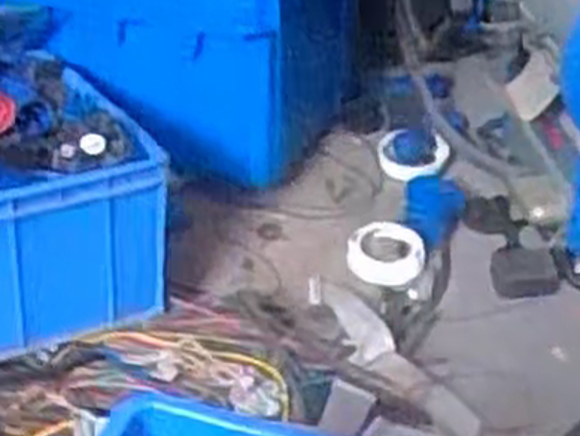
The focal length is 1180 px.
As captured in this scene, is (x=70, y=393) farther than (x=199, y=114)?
No

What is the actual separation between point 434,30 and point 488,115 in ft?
0.558

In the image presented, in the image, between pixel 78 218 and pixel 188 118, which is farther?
pixel 188 118

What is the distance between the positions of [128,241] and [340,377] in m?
0.322

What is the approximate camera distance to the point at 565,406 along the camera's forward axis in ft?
4.827

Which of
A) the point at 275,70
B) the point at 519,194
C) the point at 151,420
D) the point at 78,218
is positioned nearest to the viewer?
the point at 151,420

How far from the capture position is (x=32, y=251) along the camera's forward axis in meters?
1.329

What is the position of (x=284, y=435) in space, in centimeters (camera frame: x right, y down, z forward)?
(-0.5, 18.4, 99.7)

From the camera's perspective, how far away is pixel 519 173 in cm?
171.3

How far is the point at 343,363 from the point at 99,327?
314 mm

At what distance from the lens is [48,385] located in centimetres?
137.0

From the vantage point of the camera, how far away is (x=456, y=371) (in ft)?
4.967

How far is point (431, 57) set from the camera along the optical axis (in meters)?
1.651

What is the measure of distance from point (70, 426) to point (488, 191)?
28.32 inches

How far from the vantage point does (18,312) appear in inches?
53.46

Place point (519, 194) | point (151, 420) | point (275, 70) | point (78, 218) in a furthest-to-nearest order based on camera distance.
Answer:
1. point (519, 194)
2. point (275, 70)
3. point (78, 218)
4. point (151, 420)

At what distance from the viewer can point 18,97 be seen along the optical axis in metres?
1.493

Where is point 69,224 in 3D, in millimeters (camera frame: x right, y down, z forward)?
(-250, 8, 1336)

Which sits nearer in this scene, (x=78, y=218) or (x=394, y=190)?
(x=78, y=218)

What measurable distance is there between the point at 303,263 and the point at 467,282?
0.230m

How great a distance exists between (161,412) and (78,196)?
0.374 m

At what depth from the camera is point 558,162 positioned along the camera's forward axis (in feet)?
5.424

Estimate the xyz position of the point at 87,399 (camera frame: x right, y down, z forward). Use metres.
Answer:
(-0.238, 0.213, 1.377)
